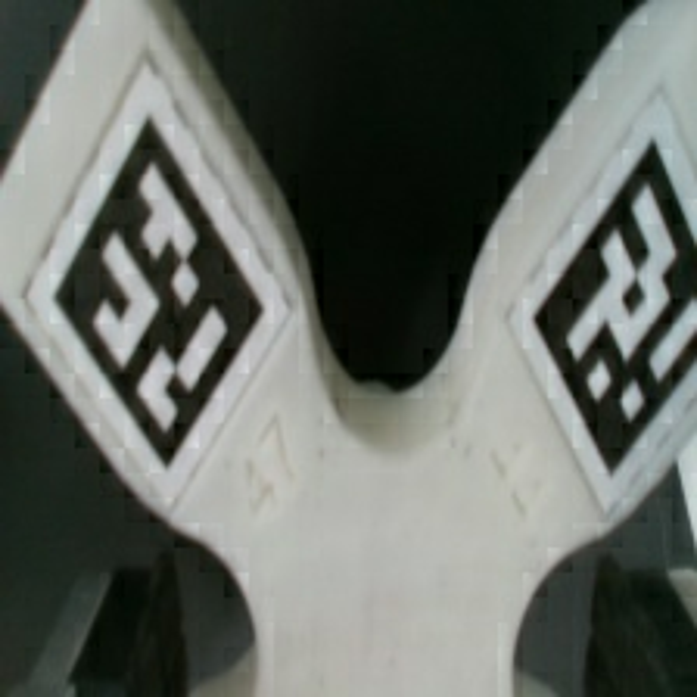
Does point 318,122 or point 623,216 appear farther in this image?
point 318,122

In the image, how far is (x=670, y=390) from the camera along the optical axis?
0.234ft

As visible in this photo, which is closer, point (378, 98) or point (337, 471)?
point (337, 471)

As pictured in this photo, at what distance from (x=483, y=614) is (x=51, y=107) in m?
0.072

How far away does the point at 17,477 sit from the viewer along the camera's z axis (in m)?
0.113

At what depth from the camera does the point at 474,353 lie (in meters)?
0.071

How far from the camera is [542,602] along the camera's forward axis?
0.409 feet

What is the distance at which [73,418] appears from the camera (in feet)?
0.364

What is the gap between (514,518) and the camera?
74 mm

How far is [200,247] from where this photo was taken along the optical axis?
0.065 metres

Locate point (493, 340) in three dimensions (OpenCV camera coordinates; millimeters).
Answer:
(20, 0, 69)

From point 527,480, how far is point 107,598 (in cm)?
6.3

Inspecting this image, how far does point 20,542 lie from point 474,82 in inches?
4.68

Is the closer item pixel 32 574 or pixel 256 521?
pixel 256 521

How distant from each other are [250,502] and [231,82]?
5.2 centimetres

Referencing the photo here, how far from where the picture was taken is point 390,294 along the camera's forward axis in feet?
0.357

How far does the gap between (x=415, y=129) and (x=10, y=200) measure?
0.071m

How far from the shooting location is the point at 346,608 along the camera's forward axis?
76 mm

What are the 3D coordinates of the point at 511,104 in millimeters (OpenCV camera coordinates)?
(33, -28, 102)

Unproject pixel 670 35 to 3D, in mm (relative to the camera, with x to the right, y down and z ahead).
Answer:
(40, -22, 63)
